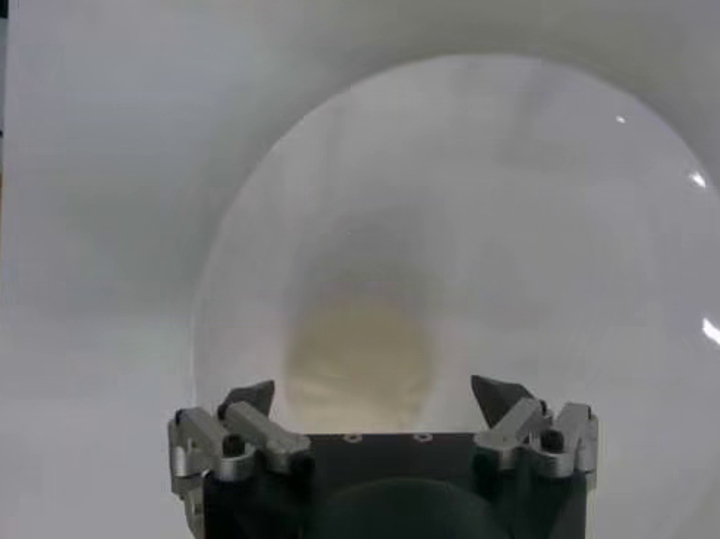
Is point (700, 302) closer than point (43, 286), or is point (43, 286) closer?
point (43, 286)

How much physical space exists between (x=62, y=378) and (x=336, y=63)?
0.230 metres

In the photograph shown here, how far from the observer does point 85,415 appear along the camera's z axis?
0.871 feet

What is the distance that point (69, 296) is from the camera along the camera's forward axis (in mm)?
259

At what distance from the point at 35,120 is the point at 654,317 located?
0.364 metres

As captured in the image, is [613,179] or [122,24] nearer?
[122,24]

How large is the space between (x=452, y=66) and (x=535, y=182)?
79 millimetres

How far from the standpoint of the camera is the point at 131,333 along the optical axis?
26.4 centimetres

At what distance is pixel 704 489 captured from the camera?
304 millimetres

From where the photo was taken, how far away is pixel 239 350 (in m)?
0.261

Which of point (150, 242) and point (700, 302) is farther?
point (700, 302)

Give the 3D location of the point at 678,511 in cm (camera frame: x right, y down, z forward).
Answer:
(20.3, 15.5, 30.4)

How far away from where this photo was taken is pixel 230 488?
0.139 m

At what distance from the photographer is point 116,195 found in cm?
25.7

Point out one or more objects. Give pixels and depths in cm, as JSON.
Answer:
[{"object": "white plate", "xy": [585, 220], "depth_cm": 27.9}]

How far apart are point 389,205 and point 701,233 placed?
182mm

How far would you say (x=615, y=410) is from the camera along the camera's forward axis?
29.4 cm

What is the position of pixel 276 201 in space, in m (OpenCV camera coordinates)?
(-0.043, -0.035, 0.246)
